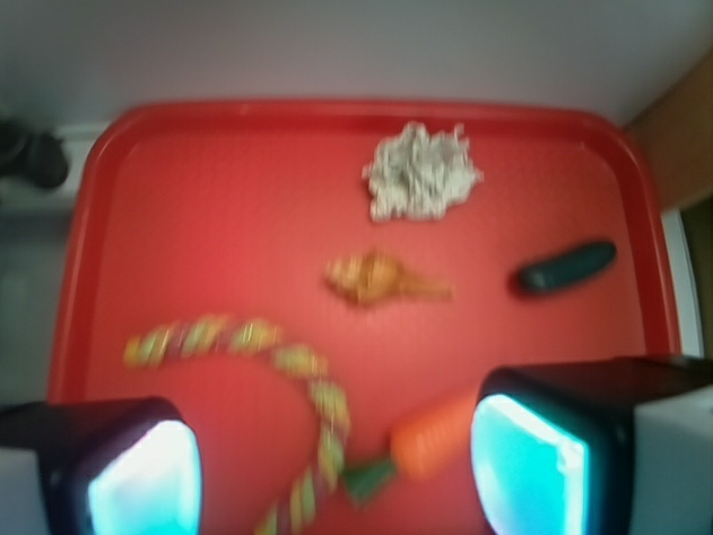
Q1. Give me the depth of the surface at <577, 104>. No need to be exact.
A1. 11 in

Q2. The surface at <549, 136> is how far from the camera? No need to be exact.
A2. 11 in

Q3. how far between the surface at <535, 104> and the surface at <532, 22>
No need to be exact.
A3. 3 in

